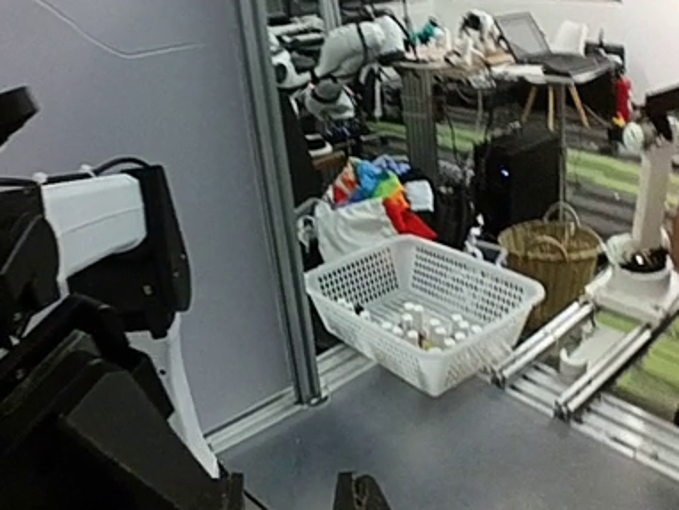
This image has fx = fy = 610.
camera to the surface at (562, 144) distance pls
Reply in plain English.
About 2712 millimetres from the camera.
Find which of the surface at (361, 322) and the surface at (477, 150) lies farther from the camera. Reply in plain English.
The more distant is the surface at (477, 150).
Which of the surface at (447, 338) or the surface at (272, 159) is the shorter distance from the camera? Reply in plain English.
The nearer one is the surface at (272, 159).
